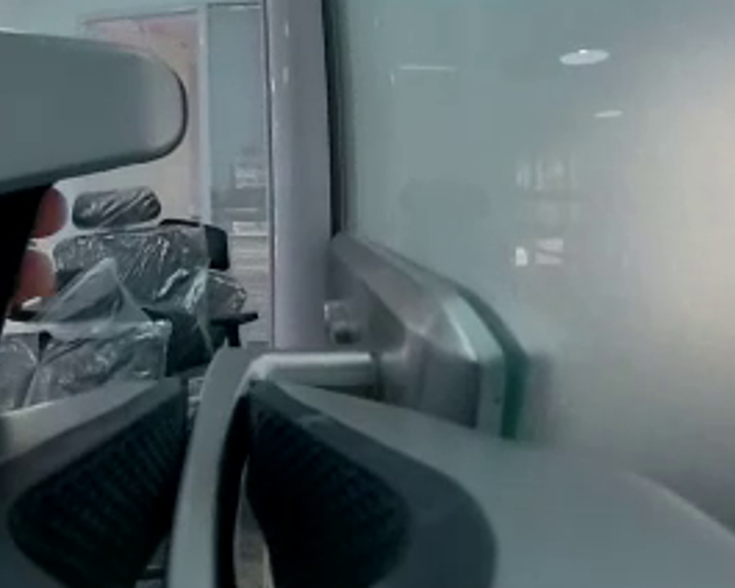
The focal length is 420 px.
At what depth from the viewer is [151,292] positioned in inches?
58.68

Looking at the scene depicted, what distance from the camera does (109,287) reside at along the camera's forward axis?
101.2 centimetres

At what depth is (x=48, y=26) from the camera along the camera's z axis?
206.3 centimetres

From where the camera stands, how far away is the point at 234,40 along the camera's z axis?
99.38 inches

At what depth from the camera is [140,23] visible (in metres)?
2.299

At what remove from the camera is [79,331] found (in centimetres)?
97.2

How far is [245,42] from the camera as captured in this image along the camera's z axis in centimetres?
255.0
